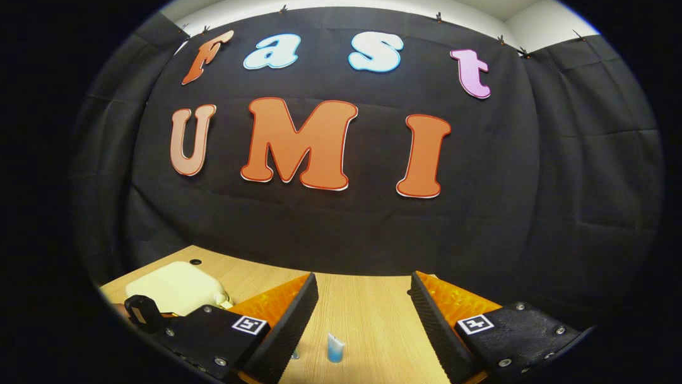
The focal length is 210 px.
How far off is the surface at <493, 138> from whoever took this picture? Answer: I'd say 0.523 m.
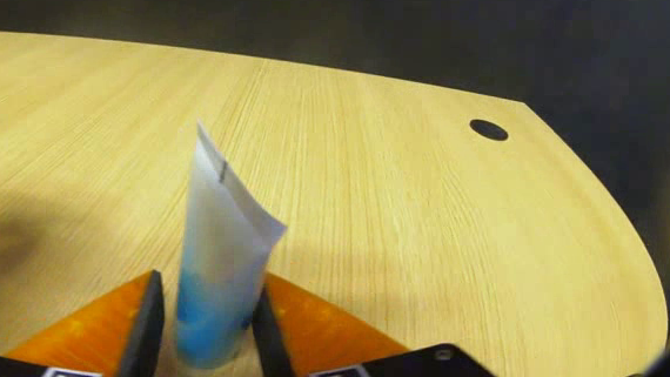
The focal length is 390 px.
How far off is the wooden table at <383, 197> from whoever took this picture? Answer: I'd say 0.306 m.
